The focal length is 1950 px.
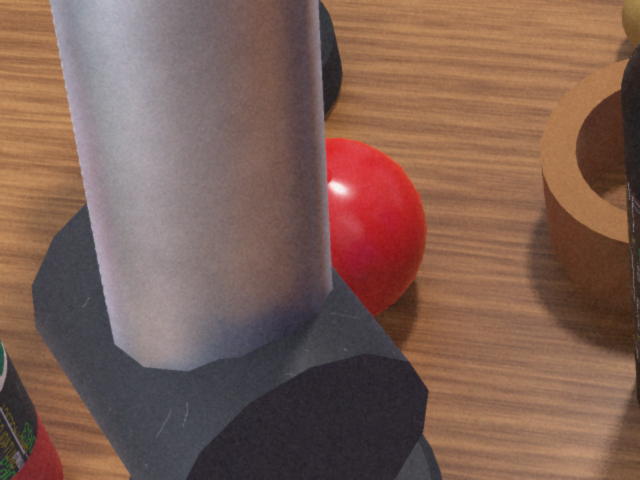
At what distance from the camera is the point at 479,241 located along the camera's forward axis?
0.861 m

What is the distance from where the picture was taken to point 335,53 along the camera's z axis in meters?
0.912

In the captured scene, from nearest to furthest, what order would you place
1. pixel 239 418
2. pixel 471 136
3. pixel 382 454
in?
1. pixel 239 418
2. pixel 382 454
3. pixel 471 136

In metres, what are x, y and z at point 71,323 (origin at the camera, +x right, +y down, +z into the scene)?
(-0.084, 0.028, 0.660)

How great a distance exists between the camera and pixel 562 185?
812 mm

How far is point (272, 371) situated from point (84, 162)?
0.091 m

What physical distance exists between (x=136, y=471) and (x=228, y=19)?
7.50 inches

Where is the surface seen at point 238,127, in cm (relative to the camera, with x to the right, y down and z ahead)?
(-2.3, -3.1, 54.3)

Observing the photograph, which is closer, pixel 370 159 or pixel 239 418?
pixel 239 418

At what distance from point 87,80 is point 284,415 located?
0.138m

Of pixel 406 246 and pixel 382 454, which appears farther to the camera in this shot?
pixel 406 246

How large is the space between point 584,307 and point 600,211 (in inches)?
2.00

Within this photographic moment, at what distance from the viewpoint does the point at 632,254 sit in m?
0.710

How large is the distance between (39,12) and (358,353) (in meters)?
0.434

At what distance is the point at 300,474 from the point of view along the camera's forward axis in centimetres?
64.6

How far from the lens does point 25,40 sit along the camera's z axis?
0.983 meters

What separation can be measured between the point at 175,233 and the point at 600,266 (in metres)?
0.290

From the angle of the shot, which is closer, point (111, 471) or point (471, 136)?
point (111, 471)

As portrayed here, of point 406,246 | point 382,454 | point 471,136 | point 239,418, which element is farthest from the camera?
point 471,136

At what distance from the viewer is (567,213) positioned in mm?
804

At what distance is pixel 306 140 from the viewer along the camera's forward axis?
56.9 cm

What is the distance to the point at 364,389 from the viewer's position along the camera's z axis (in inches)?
24.90

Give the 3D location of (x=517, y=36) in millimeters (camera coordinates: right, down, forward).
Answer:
(94, -97, 932)
